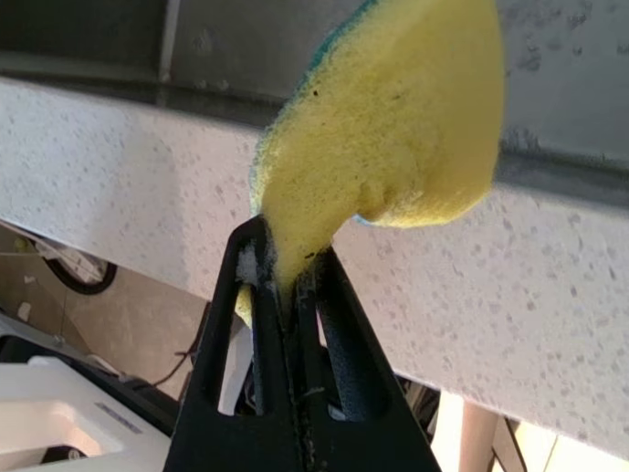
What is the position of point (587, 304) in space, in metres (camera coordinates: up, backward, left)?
(-0.029, -0.268, -0.113)

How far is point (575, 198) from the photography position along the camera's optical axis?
0.267 m

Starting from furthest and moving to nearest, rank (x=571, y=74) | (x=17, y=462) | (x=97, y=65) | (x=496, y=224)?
(x=97, y=65) → (x=571, y=74) → (x=17, y=462) → (x=496, y=224)

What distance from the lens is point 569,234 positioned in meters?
0.268

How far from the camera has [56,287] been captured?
5.361 ft

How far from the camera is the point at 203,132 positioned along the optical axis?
33.5 cm

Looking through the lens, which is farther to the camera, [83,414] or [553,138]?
[553,138]

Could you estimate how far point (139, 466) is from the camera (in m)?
0.335

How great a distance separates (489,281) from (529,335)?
2.9cm

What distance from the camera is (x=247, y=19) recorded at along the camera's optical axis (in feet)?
1.802

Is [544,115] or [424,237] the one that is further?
[544,115]

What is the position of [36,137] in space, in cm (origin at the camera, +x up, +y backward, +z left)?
(6.9, -38.7, 19.3)

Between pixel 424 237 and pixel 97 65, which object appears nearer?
pixel 424 237

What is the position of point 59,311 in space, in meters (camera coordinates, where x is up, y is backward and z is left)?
(-0.221, -1.634, 0.754)

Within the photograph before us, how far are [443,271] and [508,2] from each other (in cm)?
26.0

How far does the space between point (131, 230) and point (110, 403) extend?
140mm

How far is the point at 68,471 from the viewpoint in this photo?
11.05 inches

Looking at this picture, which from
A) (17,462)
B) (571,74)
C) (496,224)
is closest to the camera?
(496,224)

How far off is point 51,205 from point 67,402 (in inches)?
5.32

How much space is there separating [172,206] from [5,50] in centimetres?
23.3

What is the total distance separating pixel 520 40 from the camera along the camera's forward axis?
455mm

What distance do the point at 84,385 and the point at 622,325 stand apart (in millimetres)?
340

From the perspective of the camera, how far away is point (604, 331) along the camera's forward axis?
0.871 ft
